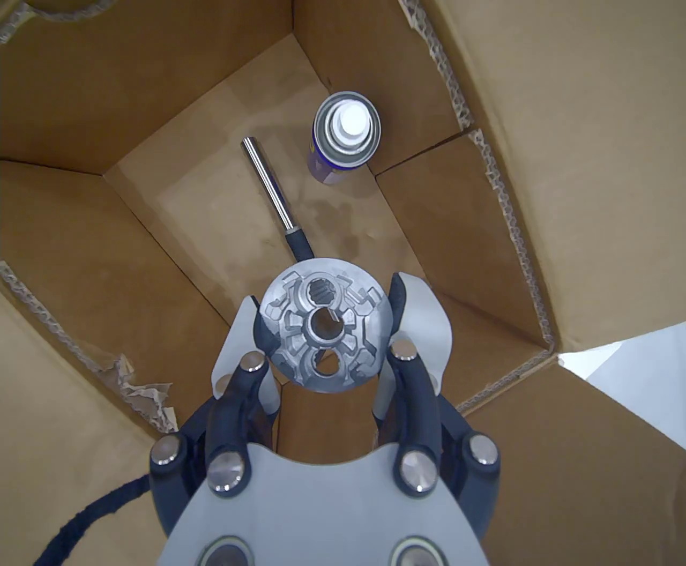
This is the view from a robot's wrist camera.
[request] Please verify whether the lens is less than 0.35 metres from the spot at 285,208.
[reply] yes
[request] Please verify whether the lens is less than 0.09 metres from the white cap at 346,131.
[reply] no
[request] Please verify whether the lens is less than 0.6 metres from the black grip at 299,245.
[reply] yes
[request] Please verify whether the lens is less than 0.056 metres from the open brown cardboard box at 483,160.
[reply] no
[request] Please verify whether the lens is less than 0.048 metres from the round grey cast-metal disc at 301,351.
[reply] no
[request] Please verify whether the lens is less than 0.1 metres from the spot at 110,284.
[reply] no
